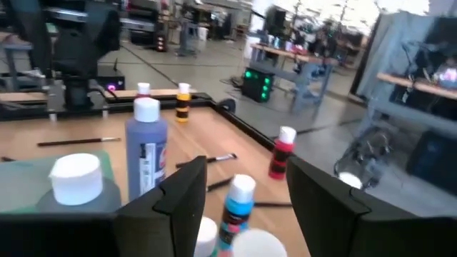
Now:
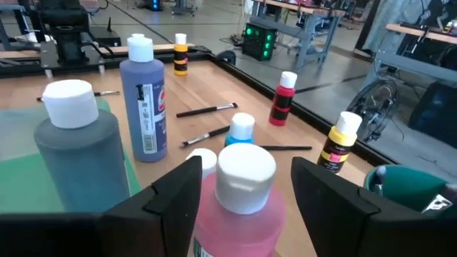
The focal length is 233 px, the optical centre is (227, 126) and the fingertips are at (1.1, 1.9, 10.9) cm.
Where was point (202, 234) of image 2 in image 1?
out of view
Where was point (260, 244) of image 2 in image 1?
out of view
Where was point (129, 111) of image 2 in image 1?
[130, 166]
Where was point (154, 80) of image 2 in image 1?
[158, 139]
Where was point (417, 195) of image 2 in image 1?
out of view
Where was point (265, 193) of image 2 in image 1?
out of view
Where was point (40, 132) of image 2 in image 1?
[42, 203]
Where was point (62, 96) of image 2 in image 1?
[70, 175]
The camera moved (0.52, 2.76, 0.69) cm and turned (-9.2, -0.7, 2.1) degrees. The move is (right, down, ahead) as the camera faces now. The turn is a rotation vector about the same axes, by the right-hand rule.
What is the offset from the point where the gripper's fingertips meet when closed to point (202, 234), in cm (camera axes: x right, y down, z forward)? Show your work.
Same point in image 1: out of view, so can't triangulate
Estimated depth ~ 11.4 cm
Right of the camera = (x - centre x) * depth / focal length = (202 - 227) * 11.4 / 233 = -1.2 cm
Down from the camera = (y - centre y) * depth / focal length = (234 - 126) * 11.4 / 233 = 5.3 cm
From the fingertips = (right, down, depth) - fingertips = (-1.2, 5.3, 11.4) - (1.1, 1.9, 10.9) = (-2.3, 3.4, 0.5) cm
Between the fingers? no
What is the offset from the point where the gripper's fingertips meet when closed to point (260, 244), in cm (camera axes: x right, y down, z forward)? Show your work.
Same point in image 1: out of view, so can't triangulate
Estimated depth ~ 10.2 cm
Right of the camera = (x - centre x) * depth / focal length = (260 - 227) * 10.2 / 233 = 1.4 cm
Down from the camera = (y - centre y) * depth / focal length = (244 - 126) * 10.2 / 233 = 5.2 cm
From the fingertips = (right, down, depth) - fingertips = (1.4, 5.2, 10.2) - (1.1, 1.9, 10.9) = (0.3, 3.3, -0.7) cm
Between the fingers? no
